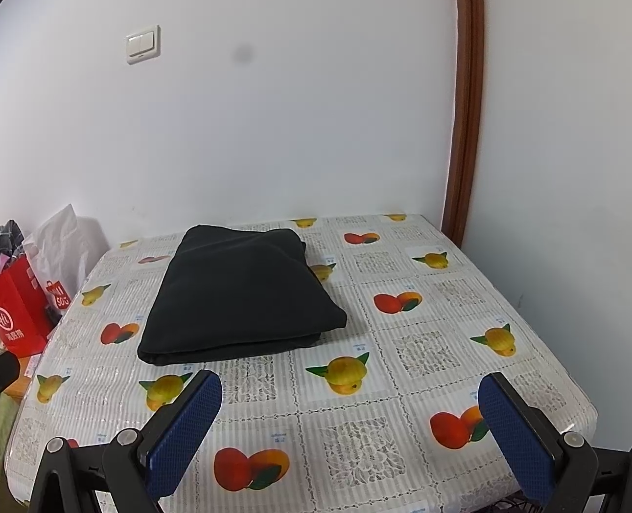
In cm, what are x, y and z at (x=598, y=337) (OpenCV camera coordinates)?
(49.3, 12.9, 34.6)

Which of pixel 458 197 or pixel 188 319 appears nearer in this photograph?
pixel 188 319

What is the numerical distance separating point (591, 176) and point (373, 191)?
536 millimetres

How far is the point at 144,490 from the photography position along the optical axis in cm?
4.6

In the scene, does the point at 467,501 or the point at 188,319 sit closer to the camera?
the point at 467,501

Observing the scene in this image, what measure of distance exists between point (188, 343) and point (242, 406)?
0.366 ft

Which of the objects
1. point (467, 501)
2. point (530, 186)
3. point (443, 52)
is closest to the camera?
point (467, 501)

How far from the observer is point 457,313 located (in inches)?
17.80

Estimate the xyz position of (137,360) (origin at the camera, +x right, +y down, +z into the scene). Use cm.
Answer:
(-27.8, 14.8, 38.9)

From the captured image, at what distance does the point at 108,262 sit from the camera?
647 millimetres

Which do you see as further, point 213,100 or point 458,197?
point 458,197

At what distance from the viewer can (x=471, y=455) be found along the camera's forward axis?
0.246 metres

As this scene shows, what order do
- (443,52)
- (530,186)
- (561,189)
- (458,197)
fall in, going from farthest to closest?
(458,197)
(443,52)
(530,186)
(561,189)

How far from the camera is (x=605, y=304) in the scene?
335mm

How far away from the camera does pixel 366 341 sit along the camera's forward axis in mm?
415

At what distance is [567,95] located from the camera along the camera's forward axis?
1.169ft

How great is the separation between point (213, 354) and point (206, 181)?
473 mm

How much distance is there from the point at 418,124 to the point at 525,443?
30.90 inches

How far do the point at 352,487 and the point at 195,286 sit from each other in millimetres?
351

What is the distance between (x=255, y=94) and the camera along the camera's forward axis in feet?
2.076

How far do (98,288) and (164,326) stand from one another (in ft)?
1.069

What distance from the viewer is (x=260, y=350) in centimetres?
40.5

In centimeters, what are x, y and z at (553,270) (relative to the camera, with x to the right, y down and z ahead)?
(46.7, 1.6, 46.8)
